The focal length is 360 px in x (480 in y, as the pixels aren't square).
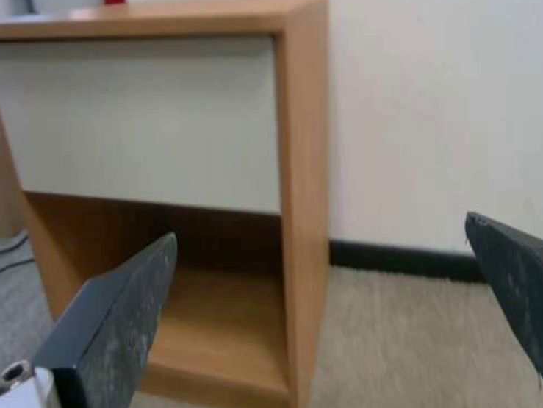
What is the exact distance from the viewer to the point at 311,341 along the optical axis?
0.614m

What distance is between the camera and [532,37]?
1.962ft

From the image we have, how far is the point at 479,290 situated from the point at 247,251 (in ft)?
1.675

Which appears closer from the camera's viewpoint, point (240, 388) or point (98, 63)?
point (98, 63)

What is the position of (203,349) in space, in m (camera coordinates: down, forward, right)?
(0.182, 0.607, -0.111)

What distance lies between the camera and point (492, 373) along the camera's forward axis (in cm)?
59.6

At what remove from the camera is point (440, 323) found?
0.689 meters

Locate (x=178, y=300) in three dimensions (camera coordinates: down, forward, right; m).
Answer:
(0.137, 0.694, -0.173)

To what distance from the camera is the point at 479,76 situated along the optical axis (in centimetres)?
64.0

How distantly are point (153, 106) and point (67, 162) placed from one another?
6.02 inches

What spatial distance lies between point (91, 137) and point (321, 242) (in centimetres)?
40.3

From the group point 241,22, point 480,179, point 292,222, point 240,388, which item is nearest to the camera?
point 241,22

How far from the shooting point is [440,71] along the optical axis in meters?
0.655

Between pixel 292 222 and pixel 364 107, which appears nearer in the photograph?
pixel 292 222

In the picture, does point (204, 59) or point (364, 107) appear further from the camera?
point (364, 107)

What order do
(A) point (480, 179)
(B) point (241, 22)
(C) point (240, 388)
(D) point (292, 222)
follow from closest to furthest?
(B) point (241, 22) < (D) point (292, 222) < (C) point (240, 388) < (A) point (480, 179)

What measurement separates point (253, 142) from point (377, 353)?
41.5 cm

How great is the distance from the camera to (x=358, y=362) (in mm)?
641

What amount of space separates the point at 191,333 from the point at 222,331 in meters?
0.053

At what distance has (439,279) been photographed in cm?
78.3

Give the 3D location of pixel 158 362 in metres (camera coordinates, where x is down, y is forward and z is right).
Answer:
(0.192, 0.592, -0.181)

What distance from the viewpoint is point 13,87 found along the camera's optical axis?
463mm

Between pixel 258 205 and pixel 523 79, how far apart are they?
0.545m
